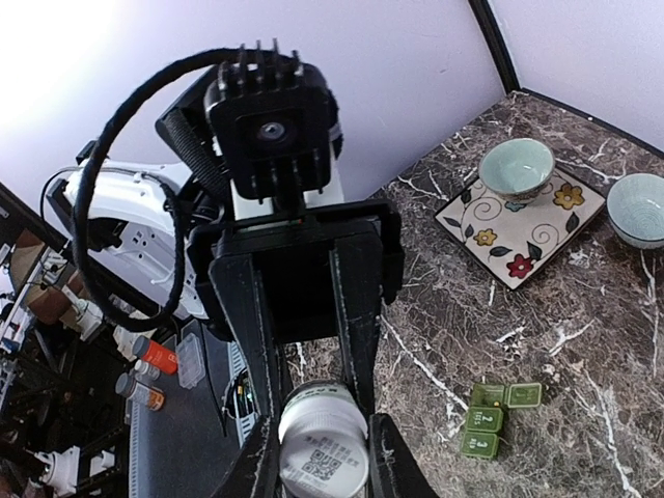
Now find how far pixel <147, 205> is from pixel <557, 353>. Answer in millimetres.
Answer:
469 mm
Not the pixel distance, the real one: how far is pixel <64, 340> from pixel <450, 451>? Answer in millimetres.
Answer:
3375 mm
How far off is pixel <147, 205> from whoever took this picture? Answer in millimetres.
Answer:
299 mm
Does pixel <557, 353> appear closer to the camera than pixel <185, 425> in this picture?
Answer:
yes
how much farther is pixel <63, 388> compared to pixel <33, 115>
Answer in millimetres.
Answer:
1938 mm
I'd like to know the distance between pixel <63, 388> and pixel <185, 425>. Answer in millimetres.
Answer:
2844 mm
